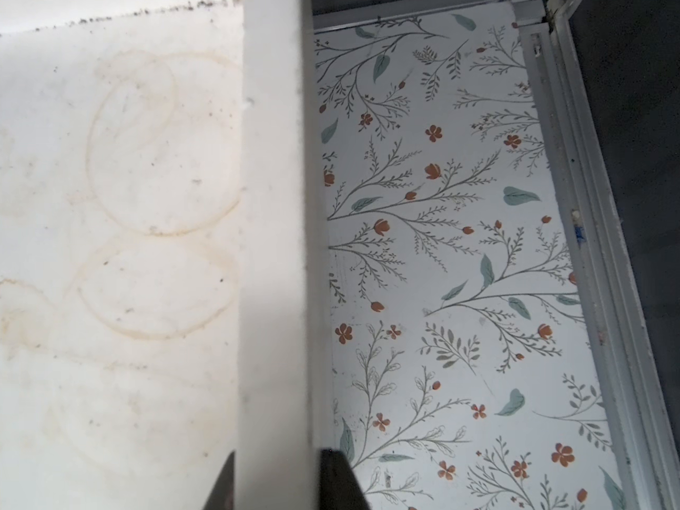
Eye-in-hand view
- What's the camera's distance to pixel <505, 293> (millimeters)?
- Relative to the camera, pixel <505, 293> sits at a depth of 345 millimetres.
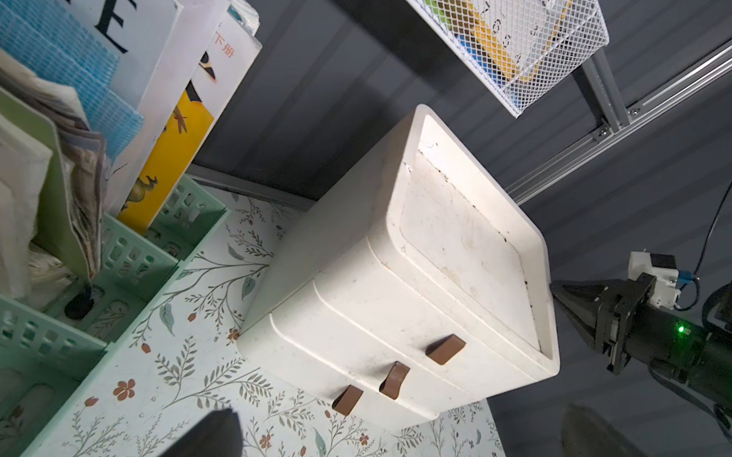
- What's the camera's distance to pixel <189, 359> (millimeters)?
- Relative to the camera, pixel <189, 359> sits at a depth of 372 millimetres.
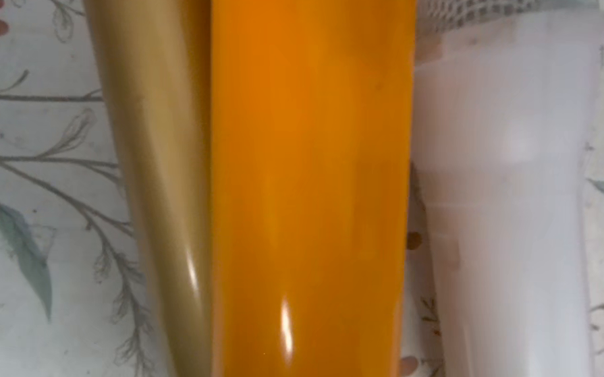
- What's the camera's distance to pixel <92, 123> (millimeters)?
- Relative to the camera, pixel <92, 123> sits at a depth of 127 millimetres.
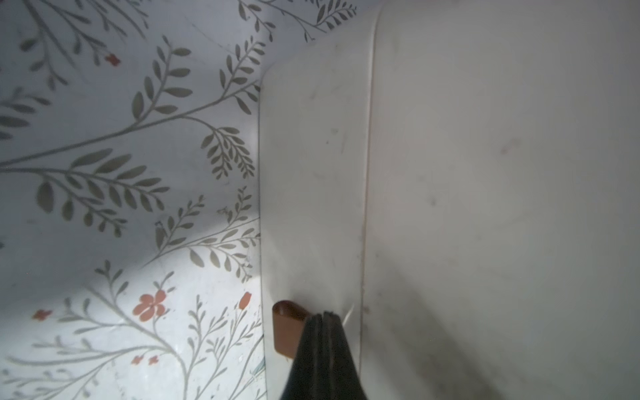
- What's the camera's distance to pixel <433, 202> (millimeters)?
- Relative to the camera, pixel <433, 202> sits at a depth of 61 millimetres.
